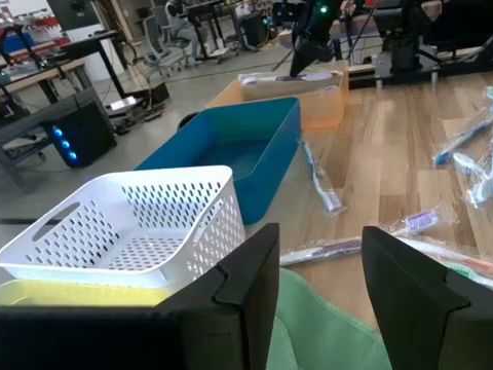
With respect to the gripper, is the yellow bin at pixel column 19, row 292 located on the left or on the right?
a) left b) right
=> a) left
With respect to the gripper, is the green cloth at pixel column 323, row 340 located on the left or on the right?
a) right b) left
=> a) right
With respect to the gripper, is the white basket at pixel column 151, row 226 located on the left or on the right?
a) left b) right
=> a) left
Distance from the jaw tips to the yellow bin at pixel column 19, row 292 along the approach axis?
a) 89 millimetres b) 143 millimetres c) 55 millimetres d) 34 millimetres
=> b) 143 millimetres
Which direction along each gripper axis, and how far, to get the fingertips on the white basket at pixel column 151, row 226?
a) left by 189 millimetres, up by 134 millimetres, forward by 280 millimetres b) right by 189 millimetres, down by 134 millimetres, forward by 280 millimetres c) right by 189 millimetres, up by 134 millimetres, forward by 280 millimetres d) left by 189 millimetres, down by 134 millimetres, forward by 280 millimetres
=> d) left by 189 millimetres, down by 134 millimetres, forward by 280 millimetres
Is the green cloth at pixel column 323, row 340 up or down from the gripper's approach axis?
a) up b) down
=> b) down
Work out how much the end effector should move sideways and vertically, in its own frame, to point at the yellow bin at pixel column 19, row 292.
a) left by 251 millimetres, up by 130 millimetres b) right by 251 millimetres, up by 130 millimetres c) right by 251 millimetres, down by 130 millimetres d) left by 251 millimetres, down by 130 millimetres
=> d) left by 251 millimetres, down by 130 millimetres
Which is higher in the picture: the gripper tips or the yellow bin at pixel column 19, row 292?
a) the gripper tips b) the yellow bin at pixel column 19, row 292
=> a) the gripper tips
